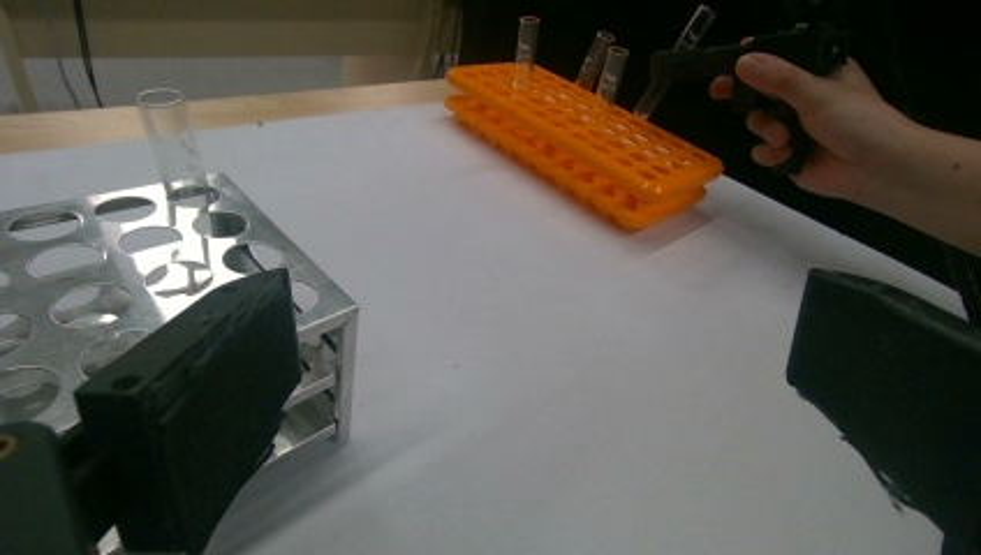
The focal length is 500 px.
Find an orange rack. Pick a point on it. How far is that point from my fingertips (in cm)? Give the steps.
Where the fingertips would meet: pixel (536, 306), depth: about 11.2 cm
Orange rack: pixel (600, 153), depth: about 39.0 cm
Forward = object depth - fingertip depth = 39.0 - 11.2 = 27.8 cm
Right of the fingertips: about 7.7 cm
Down from the fingertips: about -10.2 cm
Total distance = sqrt(forward^2 + right^2 + down^2) = sqrt(27.8^2 + 7.7^2 + (-10.2)^2) = 30.6 cm
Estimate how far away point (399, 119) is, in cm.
47.8
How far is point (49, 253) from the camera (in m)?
0.158
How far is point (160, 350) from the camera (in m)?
0.062
